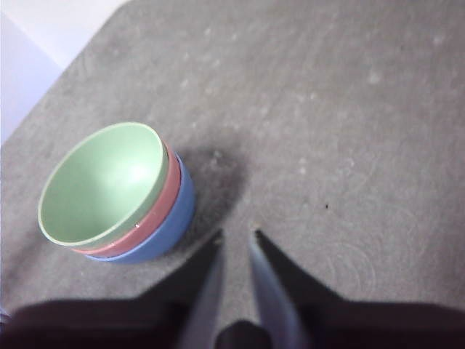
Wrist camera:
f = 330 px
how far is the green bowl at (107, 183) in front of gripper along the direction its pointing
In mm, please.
264 millimeters
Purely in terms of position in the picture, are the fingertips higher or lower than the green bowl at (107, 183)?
lower
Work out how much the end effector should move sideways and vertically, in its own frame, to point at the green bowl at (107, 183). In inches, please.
left by 6.4 inches and down by 3.5 inches
